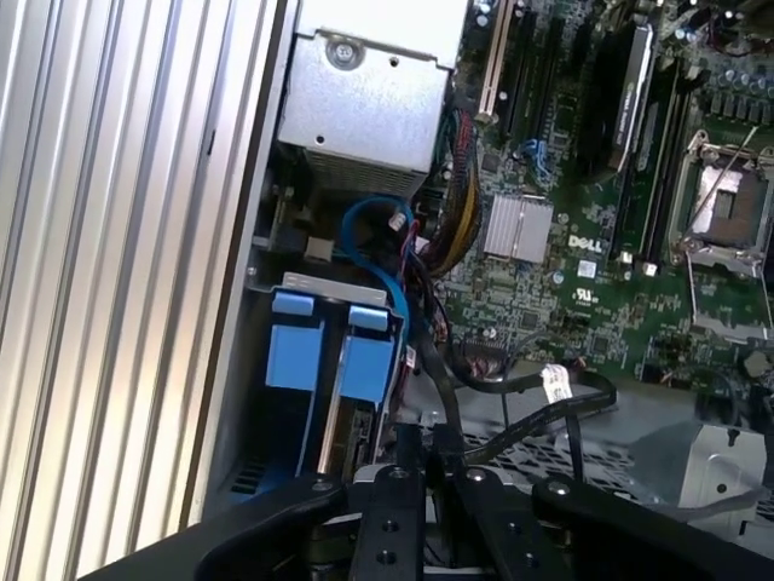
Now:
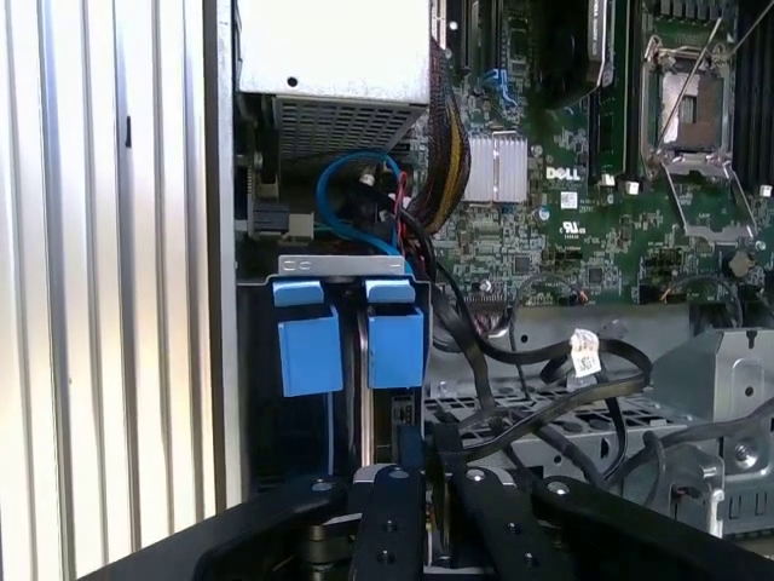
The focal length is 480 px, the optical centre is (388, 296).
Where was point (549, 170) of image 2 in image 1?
[572, 238]
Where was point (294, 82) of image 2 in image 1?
[321, 140]
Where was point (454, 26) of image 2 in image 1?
[503, 96]
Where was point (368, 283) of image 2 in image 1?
[352, 308]
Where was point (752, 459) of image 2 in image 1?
hidden
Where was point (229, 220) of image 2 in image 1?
[248, 236]
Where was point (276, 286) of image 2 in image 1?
[278, 295]
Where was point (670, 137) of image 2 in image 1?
[700, 228]
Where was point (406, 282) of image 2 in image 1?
[385, 314]
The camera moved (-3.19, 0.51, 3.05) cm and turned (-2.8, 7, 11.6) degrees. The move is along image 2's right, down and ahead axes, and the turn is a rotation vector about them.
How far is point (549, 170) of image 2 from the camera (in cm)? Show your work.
In image 1: (572, 238)
Lens distortion: small
Corrected for the turn = (572, 238) rotated by (2.8, -7, -11.6) degrees = (492, 188)
Shift in x = 492 - 549 = -57 px
Pixels from centre = 492 - 388 = 104 px
Depth = (focal length * move right - pixels from centre * move ahead) / shift = (480 * (-3.19) - 104 * 3.05) / (-57) = (-1531.2 - 317.2) / (-57) = -1848.4 / (-57) = 32.4 cm
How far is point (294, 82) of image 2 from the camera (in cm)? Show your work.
In image 1: (321, 140)
Lens distortion: small
Corrected for the turn = (321, 140) rotated by (2.8, -7, -11.6) degrees = (224, 132)
Shift in x = 224 - 294 = -70 px
Pixels from centre = 224 - 388 = -164 px
Depth = (focal length * move right - pixels from centre * move ahead) / shift = (480 * (-3.19) - (-164) * 3.05) / (-70) = (-1531.2 - (-500.2)) / (-70) = -1031 / (-70) = 14.7 cm
